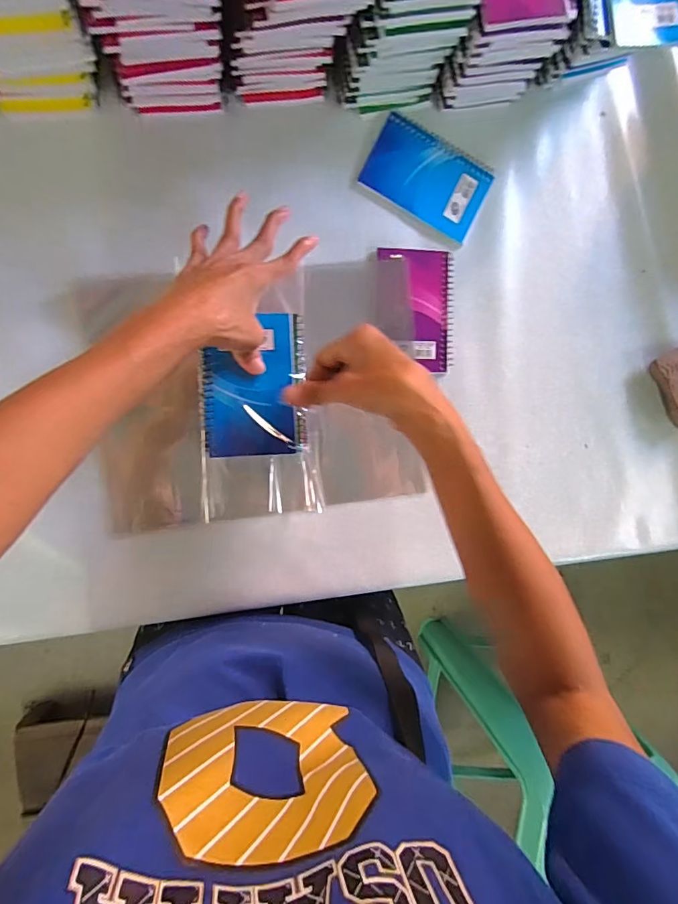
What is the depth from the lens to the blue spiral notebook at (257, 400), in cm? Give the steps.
Opposite edges: (258, 313), (258, 456)
Physical size parallel to the image plane ≈ 13.5 cm
Size in the image = 456 - 313 = 143 px
Focal length ≈ 470 px
Depth = focal length · physical size / size in the image = 470 · 13.5 / 143 = 44.4 cm
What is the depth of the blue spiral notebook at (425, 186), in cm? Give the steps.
Opposite edges: (373, 144), (479, 211)
Physical size parallel to the image plane ≈ 13.6 cm
Size in the image = √((479 - 373)² + (211 - 144)²) = 125 px
Depth = focal length · physical size / size in the image = 470 · 13.6 / 125 = 51.1 cm
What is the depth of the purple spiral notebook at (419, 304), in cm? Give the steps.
Opposite edges: (432, 250), (432, 373)
Physical size parallel to the image plane ≈ 13.4 cm
Size in the image = 373 - 250 = 123 px
Depth = focal length · physical size / size in the image = 470 · 13.4 / 123 = 51.2 cm
